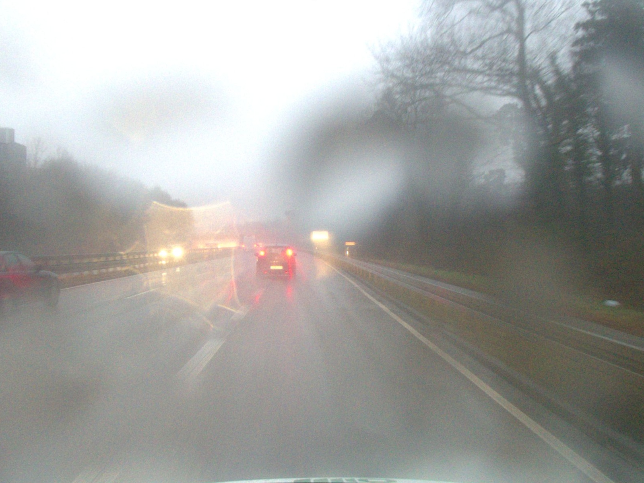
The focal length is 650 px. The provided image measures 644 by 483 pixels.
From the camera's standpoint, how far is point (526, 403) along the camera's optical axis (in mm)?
6380

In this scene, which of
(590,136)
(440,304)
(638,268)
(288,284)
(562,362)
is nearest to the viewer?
(562,362)

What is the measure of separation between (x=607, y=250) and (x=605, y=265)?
1723mm

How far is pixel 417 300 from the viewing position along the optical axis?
16679 millimetres

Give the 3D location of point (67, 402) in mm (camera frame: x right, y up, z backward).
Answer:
(-2429, -1463, -6161)

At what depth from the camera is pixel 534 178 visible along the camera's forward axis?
31268mm

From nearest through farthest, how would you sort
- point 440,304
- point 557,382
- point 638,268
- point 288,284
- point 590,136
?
1. point 557,382
2. point 440,304
3. point 638,268
4. point 288,284
5. point 590,136

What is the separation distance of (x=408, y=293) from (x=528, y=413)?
12880 mm

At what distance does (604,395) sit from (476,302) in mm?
9115

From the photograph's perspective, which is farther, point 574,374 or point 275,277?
point 275,277

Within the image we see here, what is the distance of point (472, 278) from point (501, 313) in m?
15.9

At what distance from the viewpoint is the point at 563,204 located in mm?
35594

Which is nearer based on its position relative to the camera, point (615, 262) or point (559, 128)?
point (615, 262)

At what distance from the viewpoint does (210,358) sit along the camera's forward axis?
27.8 feet

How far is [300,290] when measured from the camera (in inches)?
1028

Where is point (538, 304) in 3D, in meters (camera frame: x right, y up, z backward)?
(6.15, -1.71, -18.55)

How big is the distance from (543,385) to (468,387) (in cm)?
80

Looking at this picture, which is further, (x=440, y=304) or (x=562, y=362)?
(x=440, y=304)

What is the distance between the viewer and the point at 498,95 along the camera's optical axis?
31.5 metres

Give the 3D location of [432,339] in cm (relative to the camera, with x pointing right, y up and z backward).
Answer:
(179, -151, -1058)

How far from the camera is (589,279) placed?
21.1 meters

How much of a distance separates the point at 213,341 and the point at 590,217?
88.1ft

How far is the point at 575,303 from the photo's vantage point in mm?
17438
